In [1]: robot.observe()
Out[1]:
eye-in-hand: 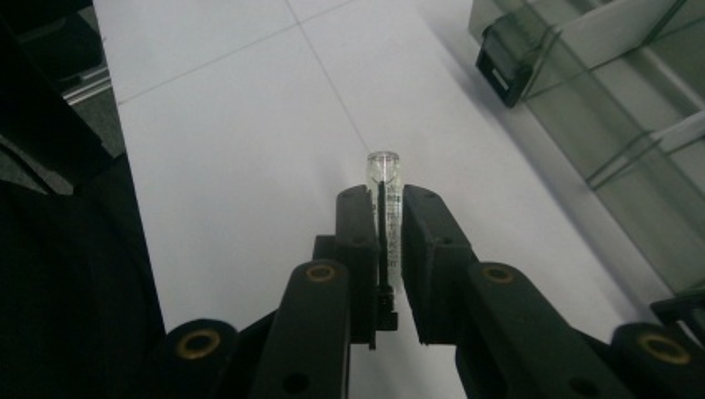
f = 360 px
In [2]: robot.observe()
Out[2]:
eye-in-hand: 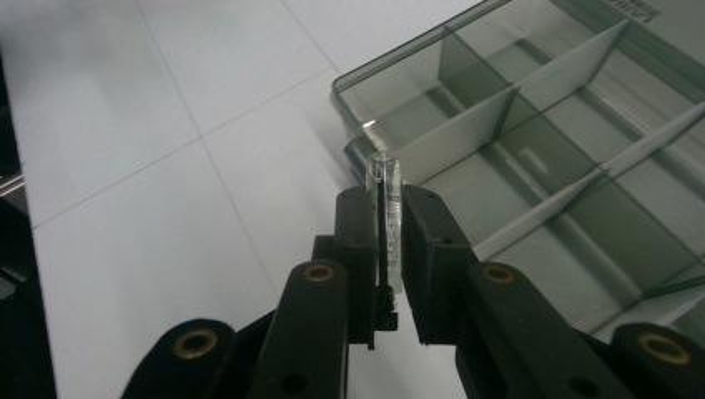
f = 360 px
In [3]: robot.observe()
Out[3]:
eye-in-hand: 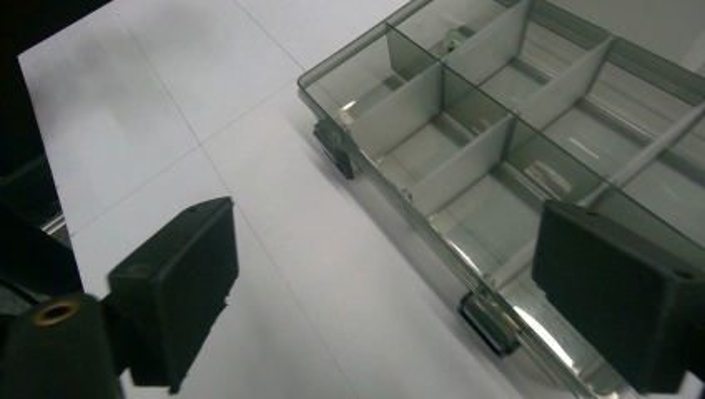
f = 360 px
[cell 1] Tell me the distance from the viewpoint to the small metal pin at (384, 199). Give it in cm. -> 9.4
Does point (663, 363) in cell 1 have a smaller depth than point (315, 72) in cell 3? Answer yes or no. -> yes
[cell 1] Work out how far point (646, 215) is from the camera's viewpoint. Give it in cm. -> 12.2
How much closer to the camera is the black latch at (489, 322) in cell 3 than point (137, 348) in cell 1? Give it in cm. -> 6.2
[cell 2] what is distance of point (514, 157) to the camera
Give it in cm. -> 17.9
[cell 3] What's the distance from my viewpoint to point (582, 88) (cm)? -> 19.2
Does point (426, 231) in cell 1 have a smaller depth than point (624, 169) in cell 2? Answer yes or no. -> yes
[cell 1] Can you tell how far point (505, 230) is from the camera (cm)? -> 14.5
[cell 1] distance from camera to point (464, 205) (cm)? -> 15.1
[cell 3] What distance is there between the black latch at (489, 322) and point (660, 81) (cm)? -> 13.7
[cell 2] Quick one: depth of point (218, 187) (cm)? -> 20.0
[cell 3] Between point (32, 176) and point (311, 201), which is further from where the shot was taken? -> point (32, 176)
